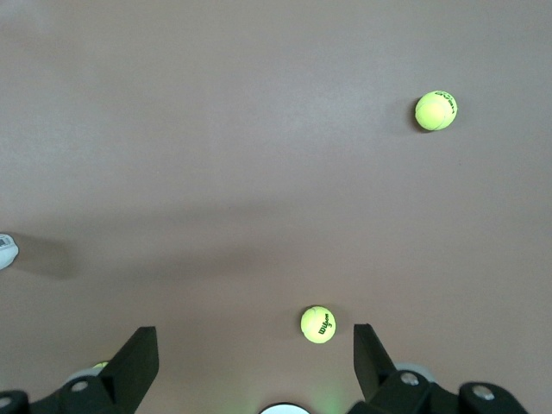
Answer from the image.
[INFO] camera-to-spot at pixel (364, 110) distance: 62.3 centimeters
[INFO] the spot at pixel (493, 197) / the spot at pixel (364, 110) distance: 30.7 centimeters
[INFO] the spot at pixel (473, 59) z distance from camera: 60.3 centimeters
[INFO] the spot at pixel (236, 229) to the spot at pixel (398, 389) dist: 58.0 centimeters
[INFO] the spot at pixel (493, 197) distance from viewpoint: 64.6 centimeters
